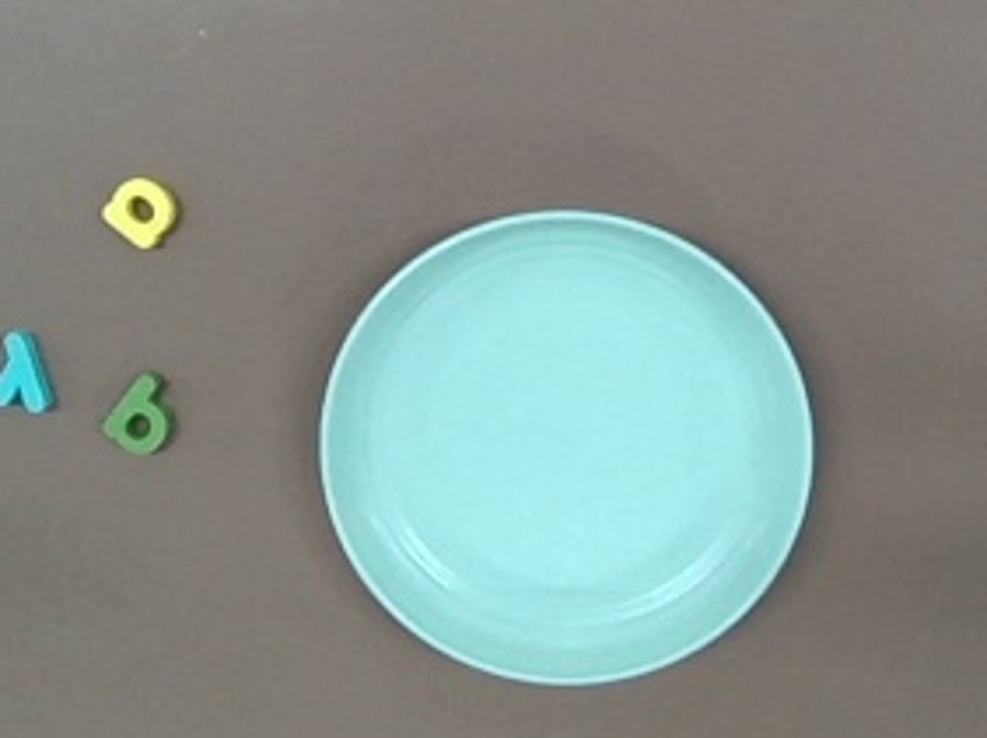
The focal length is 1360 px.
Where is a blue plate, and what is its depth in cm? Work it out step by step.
Location: (561, 435)
Endpoints: (323, 449), (810, 449)
Span in the image = 810 - 323 = 487 px
True span ≈ 19.6 cm
Depth = focal length * true span / span in the image = 1360 * 19.6 / 487 = 54.7 cm
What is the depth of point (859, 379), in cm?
56.1
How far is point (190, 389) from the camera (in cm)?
57.1
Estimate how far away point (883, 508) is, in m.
0.572
